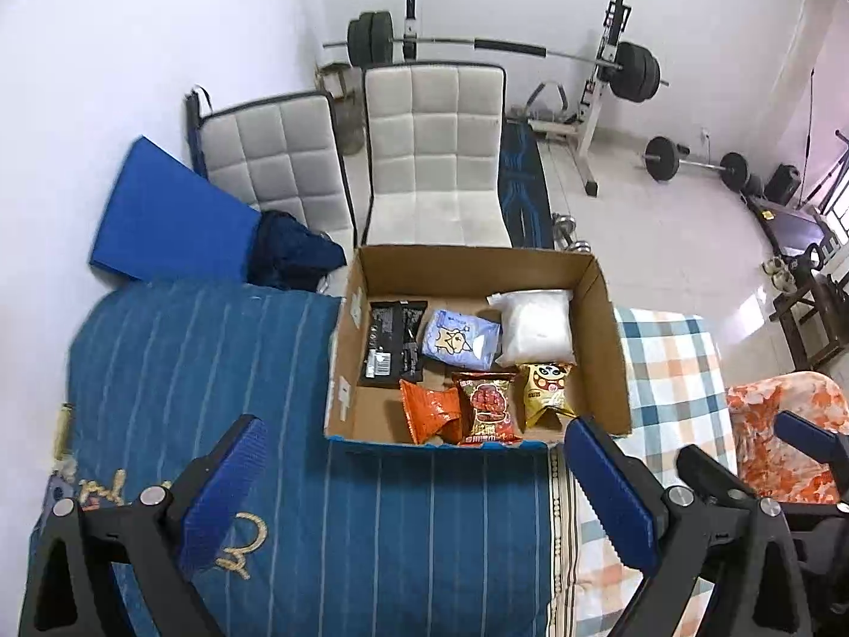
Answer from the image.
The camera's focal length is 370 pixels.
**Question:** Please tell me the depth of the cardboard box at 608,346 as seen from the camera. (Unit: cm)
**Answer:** 42.3cm from the camera.

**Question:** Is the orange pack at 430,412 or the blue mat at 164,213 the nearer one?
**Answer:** That's the orange pack.

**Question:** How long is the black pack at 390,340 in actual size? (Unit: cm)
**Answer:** I'd guess 12.3cm.

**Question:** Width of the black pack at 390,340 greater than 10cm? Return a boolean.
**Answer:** false

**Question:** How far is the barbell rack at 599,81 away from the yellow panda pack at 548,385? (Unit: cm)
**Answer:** It's about 178.1cm.

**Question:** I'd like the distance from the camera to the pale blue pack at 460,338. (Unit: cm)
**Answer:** 48.7cm, roughly.

